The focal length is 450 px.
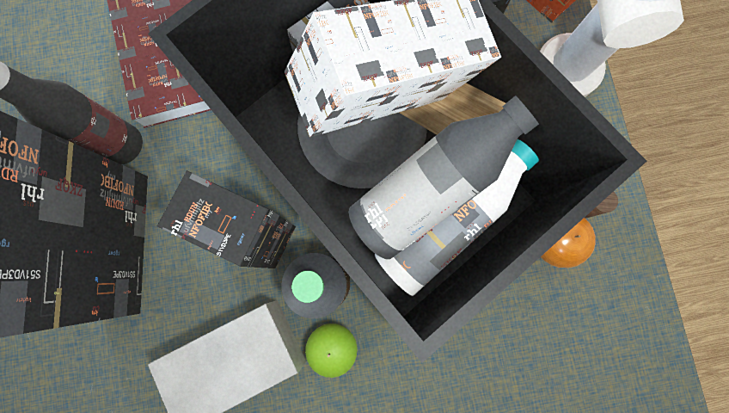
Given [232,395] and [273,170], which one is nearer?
[273,170]

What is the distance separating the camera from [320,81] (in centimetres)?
36.0

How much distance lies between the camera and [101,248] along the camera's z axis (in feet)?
1.65

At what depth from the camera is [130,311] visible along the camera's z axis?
1.844ft

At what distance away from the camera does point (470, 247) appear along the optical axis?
0.59m

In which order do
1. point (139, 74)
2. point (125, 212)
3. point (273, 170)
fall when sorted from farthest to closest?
point (139, 74)
point (125, 212)
point (273, 170)

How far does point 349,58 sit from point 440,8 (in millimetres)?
104

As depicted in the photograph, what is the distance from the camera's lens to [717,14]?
1.52 metres

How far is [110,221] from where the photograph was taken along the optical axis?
52.3 cm

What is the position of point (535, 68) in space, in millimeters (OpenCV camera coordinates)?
(155, -125, 405)

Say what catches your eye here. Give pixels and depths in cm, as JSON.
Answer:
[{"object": "box", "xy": [229, 363], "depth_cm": 50.9}, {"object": "bottle", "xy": [438, 179], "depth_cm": 36.4}]

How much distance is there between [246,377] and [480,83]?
16.77 inches

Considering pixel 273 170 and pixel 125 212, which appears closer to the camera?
pixel 273 170

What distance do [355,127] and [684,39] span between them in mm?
1487

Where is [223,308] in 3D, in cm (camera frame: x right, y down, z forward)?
(-18.6, 13.4, 58.7)

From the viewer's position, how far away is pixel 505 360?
0.57m

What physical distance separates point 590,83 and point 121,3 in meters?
0.65

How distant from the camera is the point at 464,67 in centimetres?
38.4
